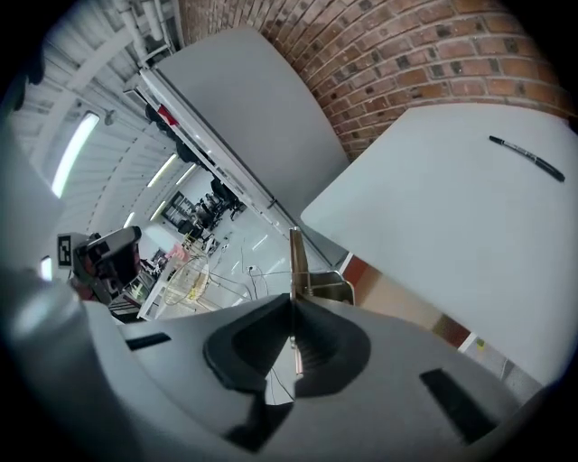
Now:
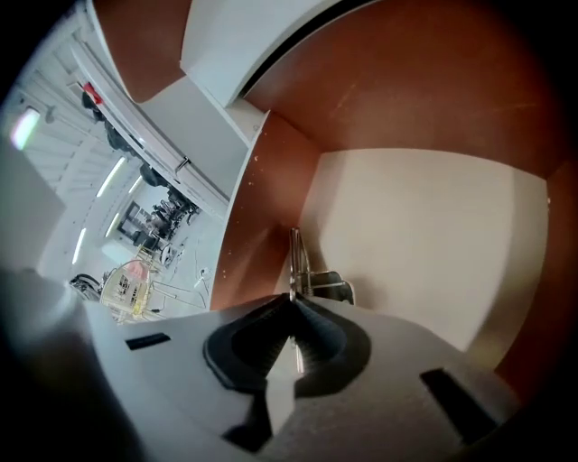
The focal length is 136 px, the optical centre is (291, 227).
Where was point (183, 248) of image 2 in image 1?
[228, 242]
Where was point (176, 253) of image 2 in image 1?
[220, 244]
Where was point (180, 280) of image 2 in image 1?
[224, 270]
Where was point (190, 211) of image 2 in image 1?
[234, 208]
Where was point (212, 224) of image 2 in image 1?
[258, 223]
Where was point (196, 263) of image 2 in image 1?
[242, 258]
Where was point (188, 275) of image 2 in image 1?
[233, 267]
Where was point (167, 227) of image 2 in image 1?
[210, 219]
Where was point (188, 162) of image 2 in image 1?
[275, 201]
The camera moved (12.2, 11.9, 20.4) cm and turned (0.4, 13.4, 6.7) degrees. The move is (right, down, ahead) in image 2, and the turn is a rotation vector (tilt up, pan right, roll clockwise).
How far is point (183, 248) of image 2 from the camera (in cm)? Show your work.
Match in image 1: (228, 242)
Lens distortion: too large to triangulate
Estimated depth ≈ 222.0 cm
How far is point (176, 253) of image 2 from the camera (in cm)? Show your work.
Match in image 1: (220, 244)
Lens distortion: too large to triangulate
Estimated depth ≈ 242.1 cm
